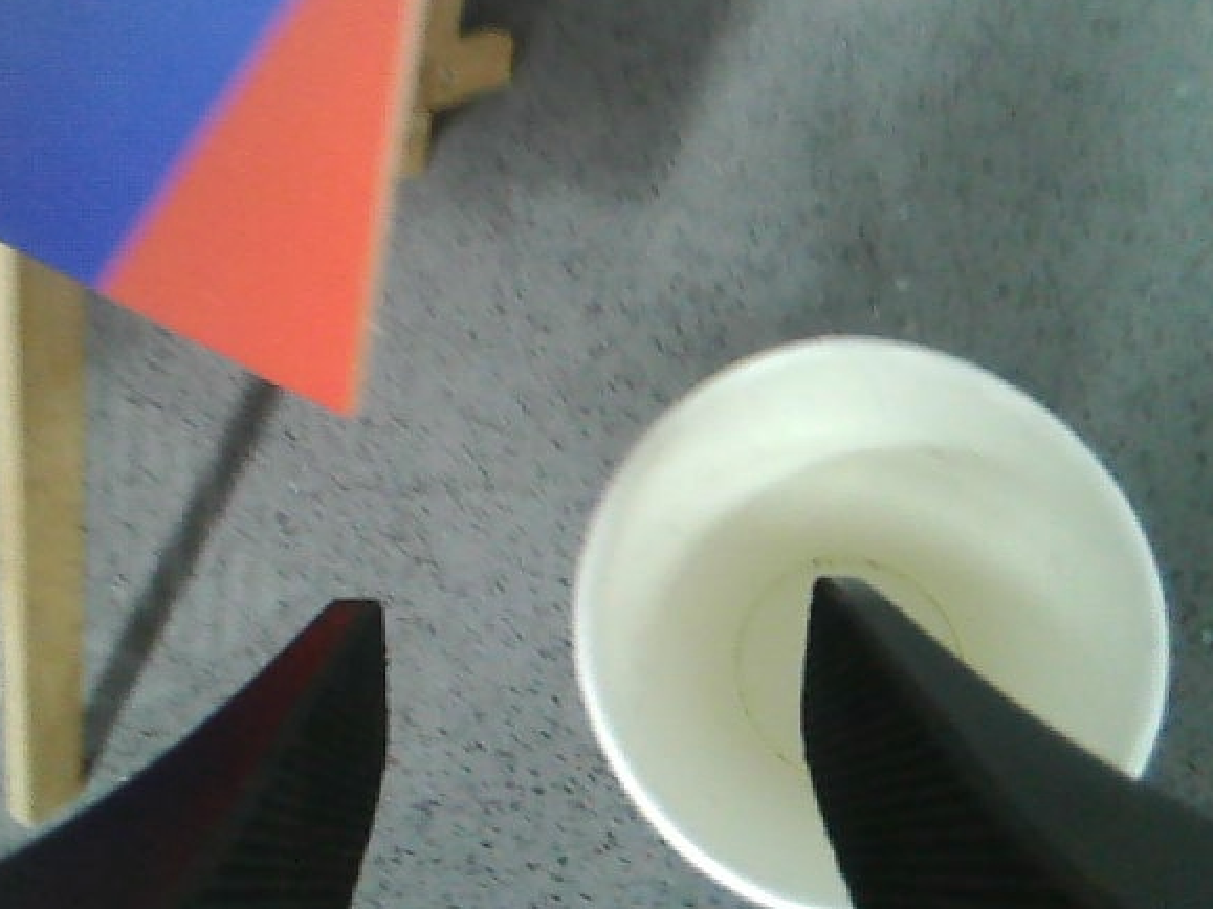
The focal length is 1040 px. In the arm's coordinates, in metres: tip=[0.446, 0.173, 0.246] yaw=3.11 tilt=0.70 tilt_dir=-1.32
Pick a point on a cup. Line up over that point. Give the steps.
Cup: pixel (880, 461)
Going straight down, the gripper lands at: (674, 677)
Gap right in the image ≈ 0.039 m
Gap up in the image ≈ 0.038 m
Image right, in the arm's axes = (cos(yaw), sin(yaw)) = (cos(3.11), sin(3.11)) = (-1.000, 0.032)
Image up, in the arm's axes = (-sin(yaw), cos(yaw)) = (-0.032, -1.000)
Move = gap right × image right + gap up × image up = 0.039 × (-1.000, 0.032) + 0.038 × (-0.032, -1.000) = (-0.040, -0.037) m
Goal = tip + move = (0.446, 0.173) + (-0.040, -0.037) = (0.406, 0.136) m
Distance to move = √((-0.040)² + (-0.037)²) = 0.054 m
Lined up already (within 0.02 m)? 0.054 ≥ 0.02, so no
